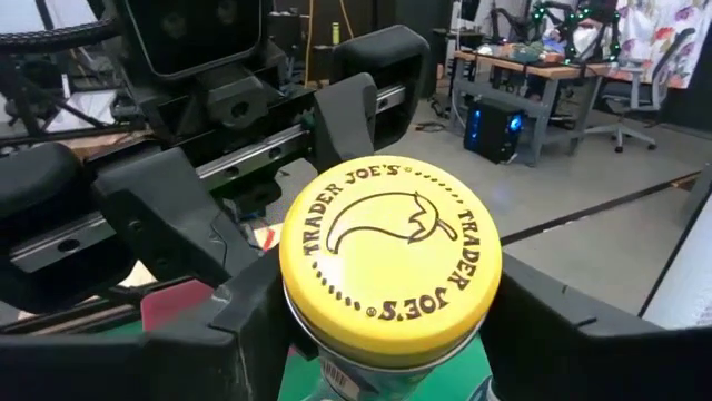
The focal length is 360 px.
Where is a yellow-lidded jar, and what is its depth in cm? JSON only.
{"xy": [392, 250], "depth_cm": 7.7}
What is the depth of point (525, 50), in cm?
339.0
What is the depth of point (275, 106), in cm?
15.2
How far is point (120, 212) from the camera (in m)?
0.112
